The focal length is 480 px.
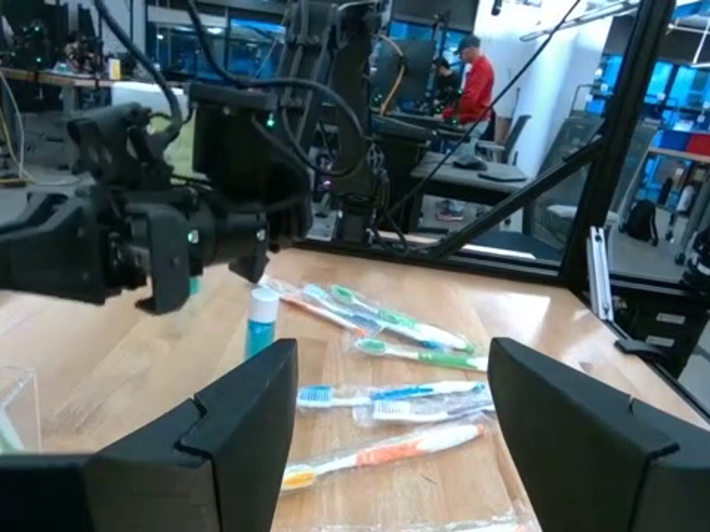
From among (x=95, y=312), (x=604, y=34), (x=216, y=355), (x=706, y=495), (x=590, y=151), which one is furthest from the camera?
(x=604, y=34)

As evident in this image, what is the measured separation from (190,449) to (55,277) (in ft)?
0.805

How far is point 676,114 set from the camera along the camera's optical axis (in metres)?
4.649

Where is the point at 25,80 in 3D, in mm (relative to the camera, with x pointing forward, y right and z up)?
(4000, -2798, 1577)

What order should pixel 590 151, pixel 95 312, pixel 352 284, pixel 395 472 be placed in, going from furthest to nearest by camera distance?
pixel 590 151
pixel 352 284
pixel 95 312
pixel 395 472

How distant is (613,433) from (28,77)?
4.965 meters

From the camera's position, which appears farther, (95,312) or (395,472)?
(95,312)

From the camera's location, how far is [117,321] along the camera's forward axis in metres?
0.468

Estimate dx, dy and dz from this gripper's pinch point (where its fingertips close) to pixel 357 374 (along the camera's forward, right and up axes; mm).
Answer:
(332, -6, -80)

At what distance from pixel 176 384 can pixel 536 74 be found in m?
5.135

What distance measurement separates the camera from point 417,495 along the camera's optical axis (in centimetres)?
31.6

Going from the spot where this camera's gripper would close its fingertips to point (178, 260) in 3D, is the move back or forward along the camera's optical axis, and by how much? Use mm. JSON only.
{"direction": "forward", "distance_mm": 142}

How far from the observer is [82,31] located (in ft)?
14.427

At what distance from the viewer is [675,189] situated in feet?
14.114

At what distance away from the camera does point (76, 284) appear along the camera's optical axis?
0.862 ft

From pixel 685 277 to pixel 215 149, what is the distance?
813 mm

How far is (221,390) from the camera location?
0.252ft

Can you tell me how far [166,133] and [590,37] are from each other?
5.266m

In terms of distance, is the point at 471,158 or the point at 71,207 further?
the point at 471,158

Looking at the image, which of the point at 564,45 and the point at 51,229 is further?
the point at 564,45

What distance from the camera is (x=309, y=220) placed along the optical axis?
0.420 meters

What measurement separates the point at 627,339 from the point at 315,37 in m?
0.511

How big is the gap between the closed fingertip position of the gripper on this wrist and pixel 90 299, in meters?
0.222

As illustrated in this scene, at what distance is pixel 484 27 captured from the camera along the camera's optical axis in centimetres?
458.5

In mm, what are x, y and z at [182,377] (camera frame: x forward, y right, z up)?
(399, -145, -94)

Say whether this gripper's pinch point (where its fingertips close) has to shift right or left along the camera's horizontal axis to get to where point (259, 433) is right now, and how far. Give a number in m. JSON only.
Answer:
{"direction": "left", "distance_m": 0.024}

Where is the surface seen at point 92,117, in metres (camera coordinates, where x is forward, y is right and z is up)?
(0.261, -0.145, 0.082)
